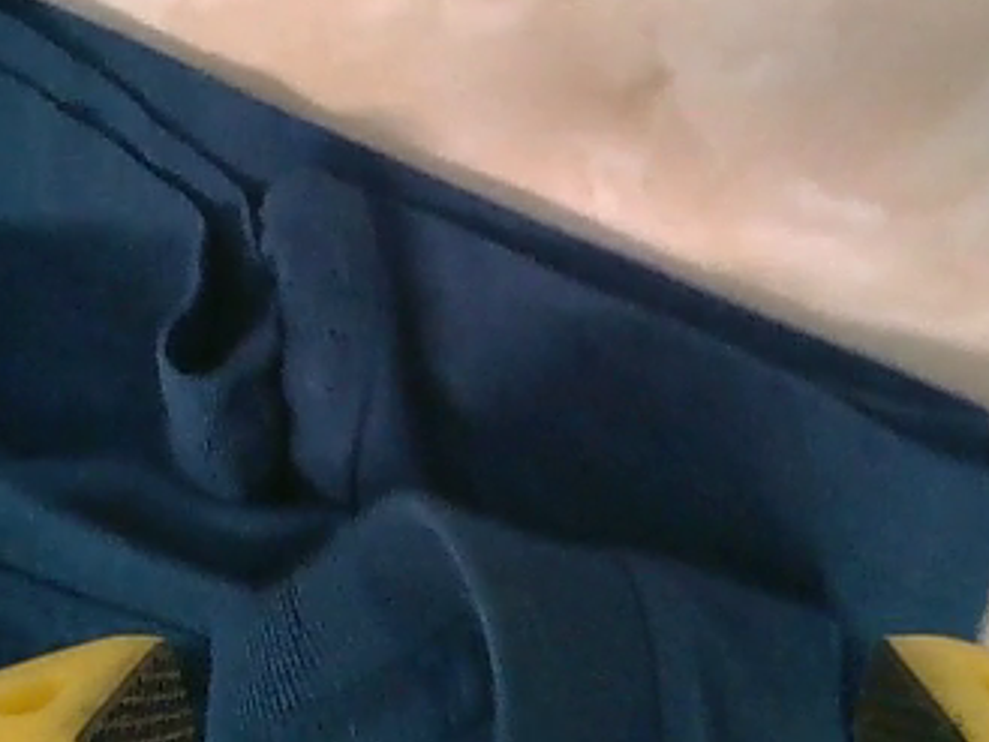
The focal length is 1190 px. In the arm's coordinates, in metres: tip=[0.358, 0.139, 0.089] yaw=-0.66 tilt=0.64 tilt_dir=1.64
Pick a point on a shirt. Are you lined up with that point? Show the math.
Shirt: pixel (458, 419)
Where the gripper would land if lowered vertically: (758, 518)
Offset right in the image: about -0.044 m
Offset up in the image: about 0.011 m
Image right, in the arm's axes = (cos(yaw), sin(yaw)) = (cos(-0.66), sin(-0.66)) = (0.790, -0.613)
Image up, in the arm's axes = (-sin(yaw), cos(yaw)) = (0.613, 0.790)
Move = offset right * image right + offset up * image up = -0.044 * (0.790, -0.613) + 0.011 * (0.613, 0.790) = (-0.028, 0.036) m
New position = tip + move = (0.358, 0.139) + (-0.028, 0.036) = (0.330, 0.175) m
Length of the move = sqrt((-0.028)^2 + 0.036^2) = 0.046 m
Lined up (within 0.02 m)? 0.046 >= 0.02, so no
